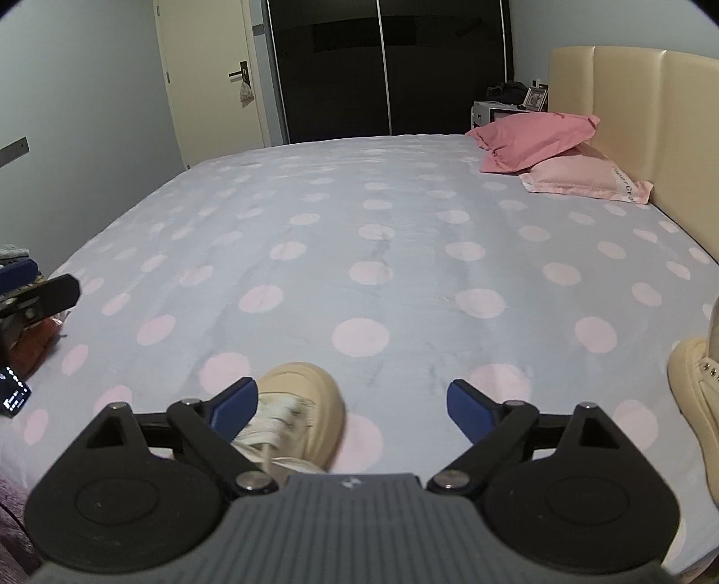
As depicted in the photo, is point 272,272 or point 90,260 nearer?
point 272,272

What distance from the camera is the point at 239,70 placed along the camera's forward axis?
6.709 ft

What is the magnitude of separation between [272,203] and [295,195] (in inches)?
2.84

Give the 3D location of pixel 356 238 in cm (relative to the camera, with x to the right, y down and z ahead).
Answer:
(0.1, -12.7, 65.3)

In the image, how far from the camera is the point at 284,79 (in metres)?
2.111

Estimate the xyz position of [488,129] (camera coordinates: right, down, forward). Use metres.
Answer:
(0.582, -0.761, 1.245)

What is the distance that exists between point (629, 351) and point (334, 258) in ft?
1.672

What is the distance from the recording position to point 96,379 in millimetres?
402

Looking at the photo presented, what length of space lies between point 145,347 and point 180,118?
2.749 metres

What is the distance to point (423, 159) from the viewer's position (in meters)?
1.112

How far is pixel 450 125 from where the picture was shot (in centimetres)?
217.0

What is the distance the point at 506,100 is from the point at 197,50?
2381 millimetres

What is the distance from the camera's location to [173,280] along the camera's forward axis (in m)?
0.604

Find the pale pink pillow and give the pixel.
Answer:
[584,179]

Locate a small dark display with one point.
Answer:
(14, 391)

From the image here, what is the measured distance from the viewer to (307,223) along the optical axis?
0.738 meters

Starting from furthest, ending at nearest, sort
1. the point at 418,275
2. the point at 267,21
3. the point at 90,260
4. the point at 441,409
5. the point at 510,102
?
the point at 267,21 → the point at 510,102 → the point at 90,260 → the point at 418,275 → the point at 441,409

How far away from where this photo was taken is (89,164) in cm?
152.8

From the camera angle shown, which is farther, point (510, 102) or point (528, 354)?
point (510, 102)
